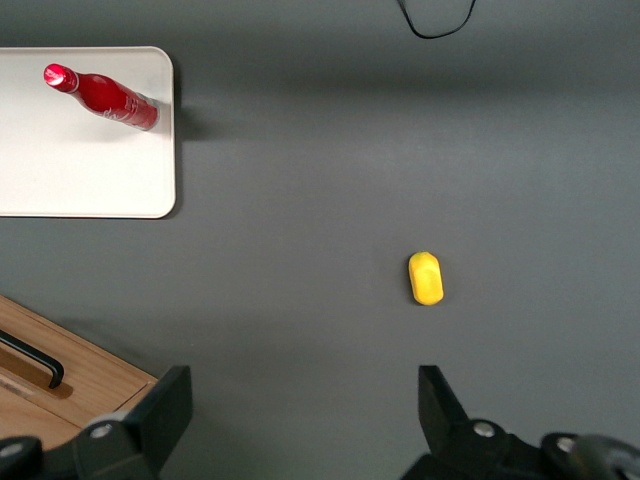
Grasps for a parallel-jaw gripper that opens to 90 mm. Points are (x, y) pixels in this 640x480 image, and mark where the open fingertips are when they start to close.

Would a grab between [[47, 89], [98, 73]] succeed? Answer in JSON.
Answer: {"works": true}

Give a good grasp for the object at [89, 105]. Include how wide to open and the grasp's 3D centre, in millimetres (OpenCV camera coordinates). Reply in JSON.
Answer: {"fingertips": [[65, 110], [92, 64]], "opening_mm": 65, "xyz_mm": [-295, -183, 458]}

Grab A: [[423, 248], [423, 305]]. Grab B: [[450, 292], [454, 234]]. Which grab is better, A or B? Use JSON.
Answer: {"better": "A", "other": "misses"}

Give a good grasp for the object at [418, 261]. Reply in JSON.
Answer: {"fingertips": [[402, 280], [443, 274]]}

